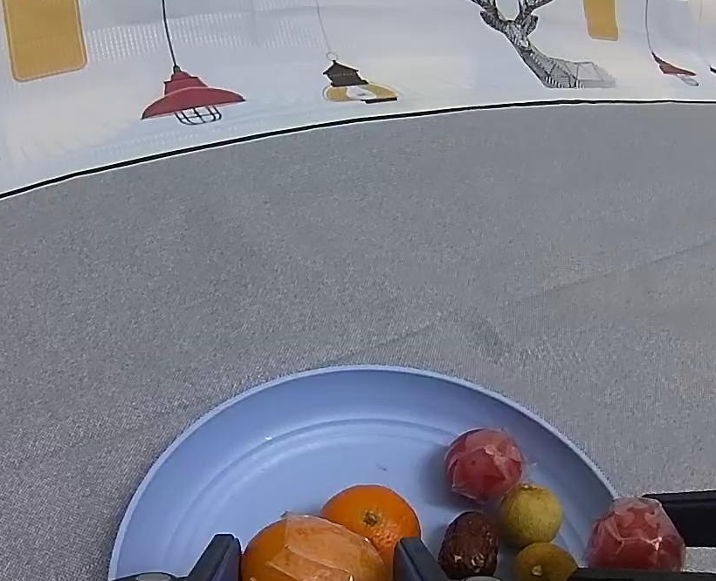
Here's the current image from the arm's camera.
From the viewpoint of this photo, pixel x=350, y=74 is 21.6 inches away.
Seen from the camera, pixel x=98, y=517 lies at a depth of 9.0 inches.
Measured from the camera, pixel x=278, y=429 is 10.2 inches away.
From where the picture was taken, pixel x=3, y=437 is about 9.8 inches away.
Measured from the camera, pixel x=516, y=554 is 9.1 inches away.
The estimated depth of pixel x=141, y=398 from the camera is 10.9 inches.
